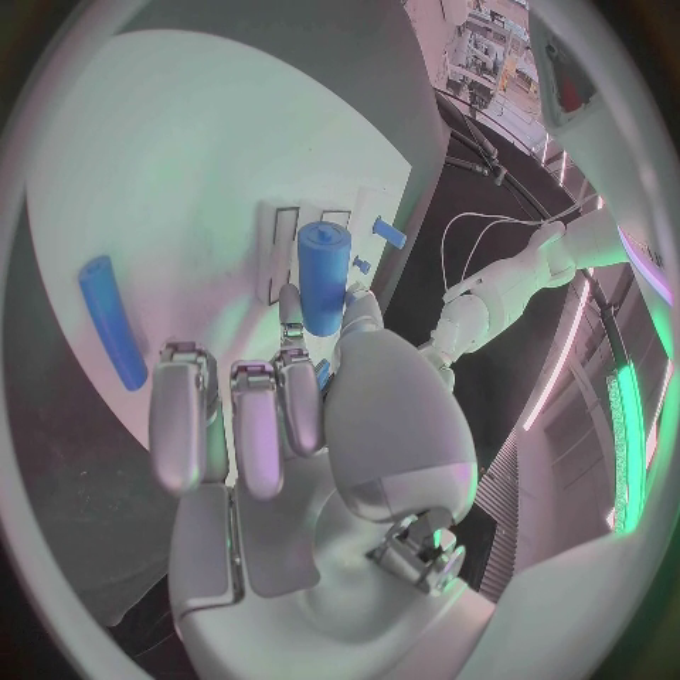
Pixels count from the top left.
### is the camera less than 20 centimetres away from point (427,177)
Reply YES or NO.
NO

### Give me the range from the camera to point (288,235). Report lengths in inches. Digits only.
4.5

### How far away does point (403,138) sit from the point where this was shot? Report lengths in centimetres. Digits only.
18.7

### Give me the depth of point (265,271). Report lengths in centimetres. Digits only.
11.8

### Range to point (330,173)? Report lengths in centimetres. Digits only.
12.8

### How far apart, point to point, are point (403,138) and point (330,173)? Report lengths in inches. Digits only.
6.0

